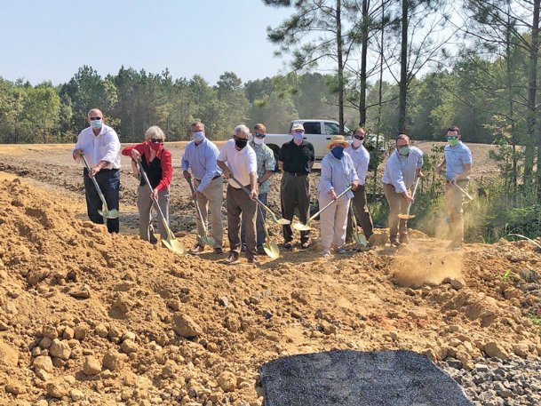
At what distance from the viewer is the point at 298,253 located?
7625 millimetres

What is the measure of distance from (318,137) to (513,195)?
8.34 meters

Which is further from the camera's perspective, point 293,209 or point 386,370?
point 293,209

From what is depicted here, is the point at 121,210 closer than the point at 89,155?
No

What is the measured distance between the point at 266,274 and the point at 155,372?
2.18 meters

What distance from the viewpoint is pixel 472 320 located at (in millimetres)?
5141

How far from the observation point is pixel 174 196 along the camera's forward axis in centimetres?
1250

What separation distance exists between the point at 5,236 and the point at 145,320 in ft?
4.65

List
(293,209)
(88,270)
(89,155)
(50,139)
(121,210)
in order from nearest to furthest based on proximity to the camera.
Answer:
(88,270) < (89,155) < (293,209) < (121,210) < (50,139)

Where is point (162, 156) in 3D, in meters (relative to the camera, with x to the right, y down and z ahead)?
(-1.31, -0.56, 6.49)

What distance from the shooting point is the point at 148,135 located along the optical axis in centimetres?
645

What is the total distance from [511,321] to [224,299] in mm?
2667

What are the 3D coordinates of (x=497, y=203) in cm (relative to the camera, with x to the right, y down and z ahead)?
(398, 2, 943)

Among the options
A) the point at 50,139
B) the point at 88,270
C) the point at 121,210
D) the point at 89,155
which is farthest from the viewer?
the point at 50,139

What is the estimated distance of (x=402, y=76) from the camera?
10.9m

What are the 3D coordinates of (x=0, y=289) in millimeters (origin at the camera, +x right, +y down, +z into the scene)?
(-1963, 626, 3900)

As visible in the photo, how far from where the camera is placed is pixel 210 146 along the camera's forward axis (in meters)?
6.99

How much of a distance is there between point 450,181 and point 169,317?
467 centimetres

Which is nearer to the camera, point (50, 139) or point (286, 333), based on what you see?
point (286, 333)

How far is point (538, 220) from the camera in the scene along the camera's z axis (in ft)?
27.1

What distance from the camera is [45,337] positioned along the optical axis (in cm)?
371

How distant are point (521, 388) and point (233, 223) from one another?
3826 mm

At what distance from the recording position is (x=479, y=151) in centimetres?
2369
